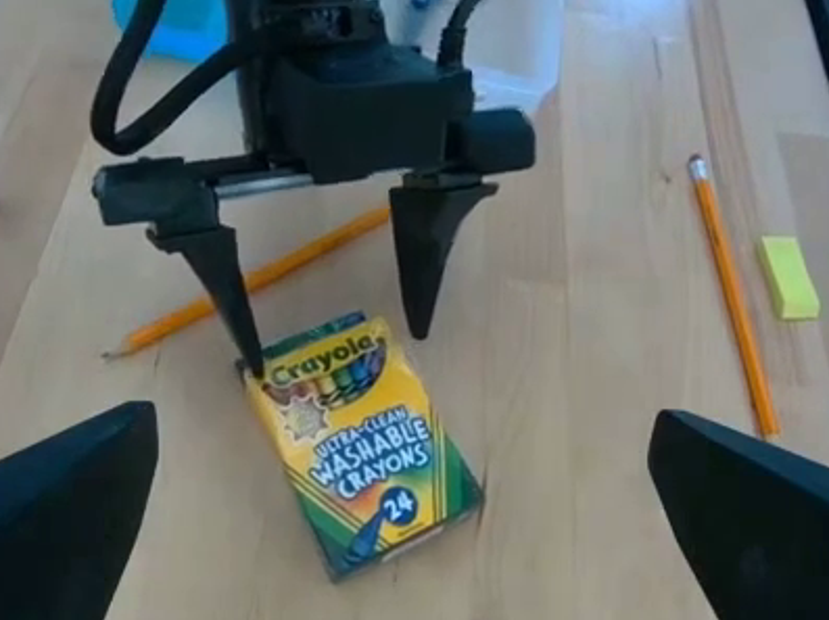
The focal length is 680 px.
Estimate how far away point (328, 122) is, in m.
0.22
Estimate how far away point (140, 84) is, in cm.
41.5
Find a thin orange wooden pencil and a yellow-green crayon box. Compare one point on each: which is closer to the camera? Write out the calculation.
Thin orange wooden pencil: at (767, 420), depth: about 33.5 cm
Yellow-green crayon box: at (383, 481), depth: about 28.4 cm
Depths: 28.4 < 33.5
Answer: yellow-green crayon box
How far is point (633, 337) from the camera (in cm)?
35.6
